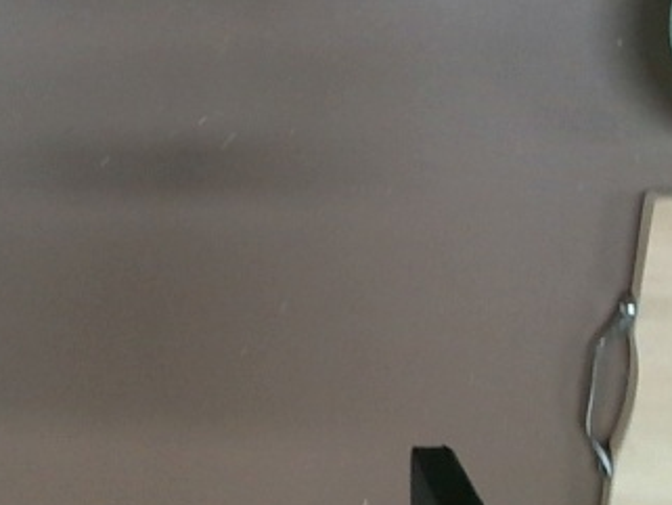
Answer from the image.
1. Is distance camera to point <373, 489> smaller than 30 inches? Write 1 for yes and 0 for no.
1
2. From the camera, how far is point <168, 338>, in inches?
19.8 inches
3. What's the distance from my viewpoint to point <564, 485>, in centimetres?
52.4 centimetres
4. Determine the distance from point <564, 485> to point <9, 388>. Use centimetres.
35.4 centimetres
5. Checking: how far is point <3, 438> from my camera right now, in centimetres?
54.1 centimetres
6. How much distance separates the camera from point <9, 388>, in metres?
0.525 metres
